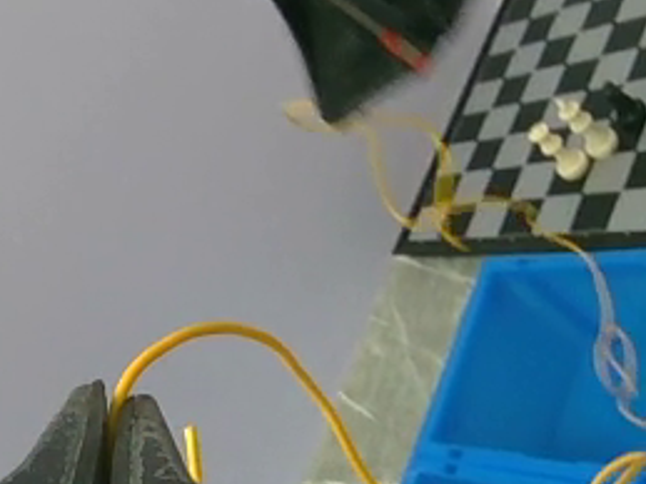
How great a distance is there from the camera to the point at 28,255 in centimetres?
75.3

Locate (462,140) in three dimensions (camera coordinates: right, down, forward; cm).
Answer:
(12.9, -9.5, 97.3)

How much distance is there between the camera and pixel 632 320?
692 mm

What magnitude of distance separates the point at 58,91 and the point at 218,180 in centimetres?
16.5

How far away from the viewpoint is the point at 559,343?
0.742 meters

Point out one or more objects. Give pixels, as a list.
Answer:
- yellow cable (213, 333)

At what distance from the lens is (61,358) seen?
0.767 meters

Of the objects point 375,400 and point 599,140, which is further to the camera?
point 375,400

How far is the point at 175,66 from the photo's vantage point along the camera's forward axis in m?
0.843

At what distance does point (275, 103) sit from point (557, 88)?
0.248 meters

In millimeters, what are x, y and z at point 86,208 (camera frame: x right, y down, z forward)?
(-194, -28, 785)

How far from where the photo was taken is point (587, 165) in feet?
2.739

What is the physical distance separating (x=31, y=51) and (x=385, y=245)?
396 mm

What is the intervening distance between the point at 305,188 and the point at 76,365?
279 mm

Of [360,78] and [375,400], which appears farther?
[375,400]

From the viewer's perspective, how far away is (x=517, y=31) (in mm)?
1007

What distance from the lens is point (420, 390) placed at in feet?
2.817

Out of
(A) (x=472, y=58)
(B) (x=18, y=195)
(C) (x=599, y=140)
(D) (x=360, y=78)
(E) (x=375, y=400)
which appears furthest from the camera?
(A) (x=472, y=58)
